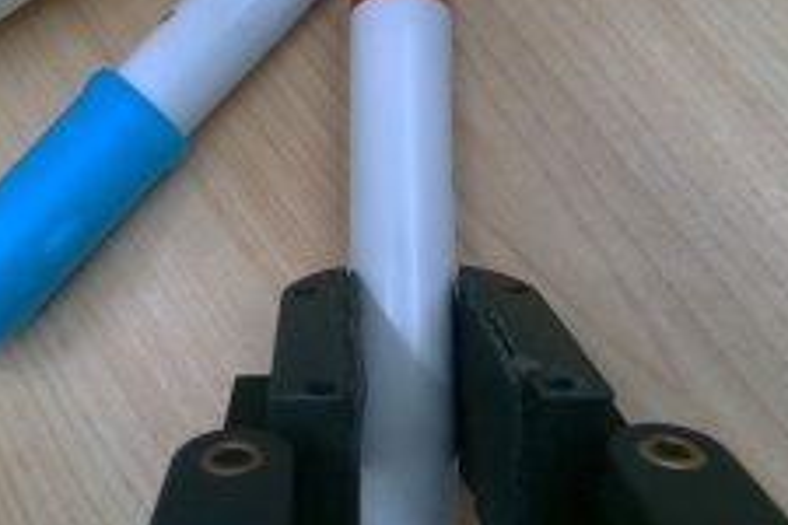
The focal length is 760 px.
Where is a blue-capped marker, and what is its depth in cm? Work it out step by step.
Position in the image: (22, 239)
Edges: (134, 53), (204, 117)
Size in the image = sqrt((204 - 134)**2 + (117 - 53)**2) = 95 px
Actual size ~ 1.3 cm
Distance from the camera = focal length * actual size / size in the image = 760 * 1.3 / 95 = 10.4 cm
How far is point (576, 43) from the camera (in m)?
0.12
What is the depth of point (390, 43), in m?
0.09
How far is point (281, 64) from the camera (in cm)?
12.4
